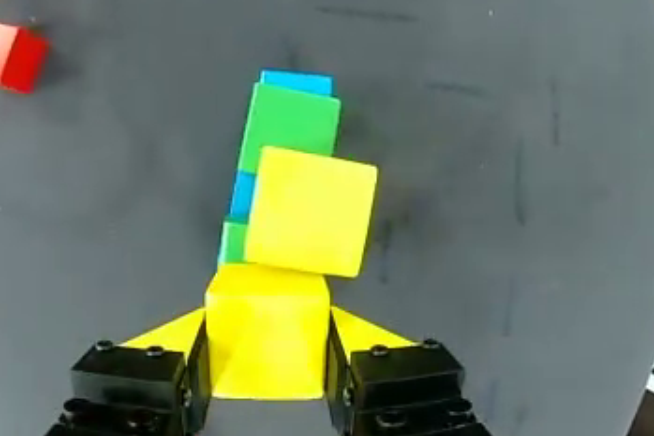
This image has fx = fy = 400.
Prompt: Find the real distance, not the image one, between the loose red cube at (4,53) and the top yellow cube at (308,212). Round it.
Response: 6 inches.

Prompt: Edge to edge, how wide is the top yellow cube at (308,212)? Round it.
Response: 1 inch.

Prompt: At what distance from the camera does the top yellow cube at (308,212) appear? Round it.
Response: 4 inches.

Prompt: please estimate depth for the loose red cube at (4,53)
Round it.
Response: 6 inches.

